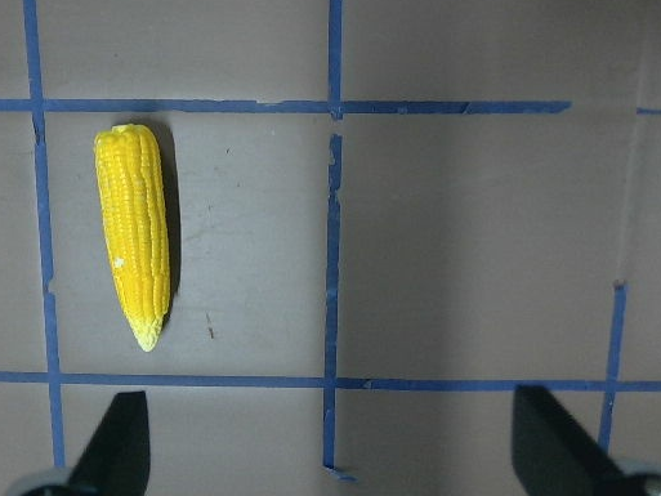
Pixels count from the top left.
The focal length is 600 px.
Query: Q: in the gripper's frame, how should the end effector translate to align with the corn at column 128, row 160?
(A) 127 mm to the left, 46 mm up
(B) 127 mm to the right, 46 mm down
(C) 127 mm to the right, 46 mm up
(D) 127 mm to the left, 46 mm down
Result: (A)
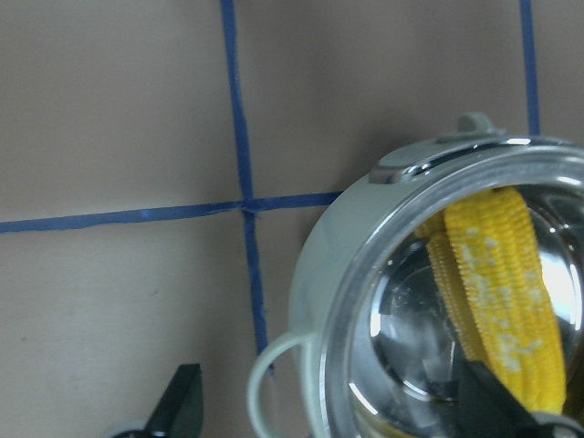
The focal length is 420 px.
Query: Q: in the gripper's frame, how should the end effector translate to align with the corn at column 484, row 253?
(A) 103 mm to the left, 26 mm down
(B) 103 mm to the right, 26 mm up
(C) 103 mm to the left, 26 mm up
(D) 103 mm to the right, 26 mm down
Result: (B)
